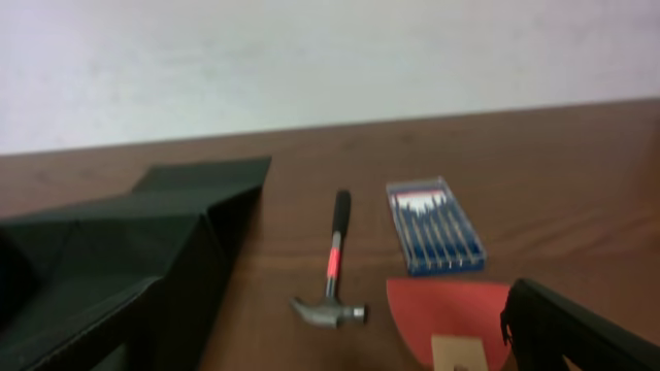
Measured along the approach axis, the fingertips are short of the blue case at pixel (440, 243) by 0.195 meters.
I need to move sideways to line up with the blue case, and the move is 0.107 meters right.
Measured at the fingertips, my distance to the hammer is 0.182 meters.
